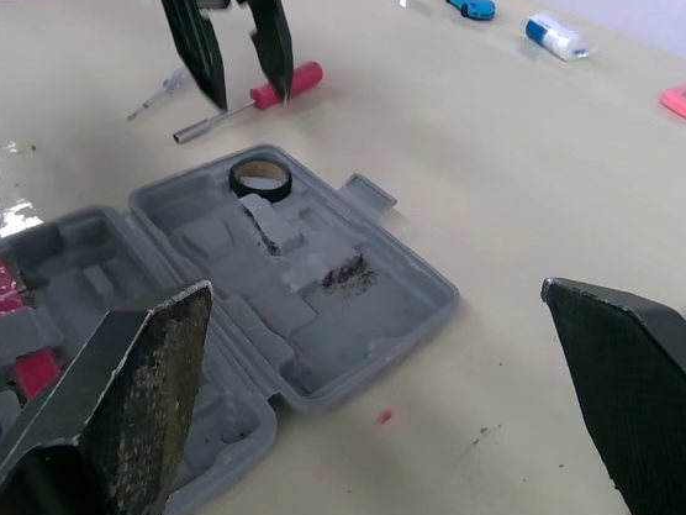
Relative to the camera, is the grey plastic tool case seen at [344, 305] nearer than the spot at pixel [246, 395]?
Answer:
nope
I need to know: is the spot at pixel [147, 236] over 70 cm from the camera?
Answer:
nope
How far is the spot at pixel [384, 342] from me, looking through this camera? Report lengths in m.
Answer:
0.257 m
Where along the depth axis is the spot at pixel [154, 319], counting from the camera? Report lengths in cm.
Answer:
7.2 cm
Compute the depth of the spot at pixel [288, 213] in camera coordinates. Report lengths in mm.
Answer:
329 mm
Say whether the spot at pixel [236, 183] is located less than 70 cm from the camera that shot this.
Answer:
yep
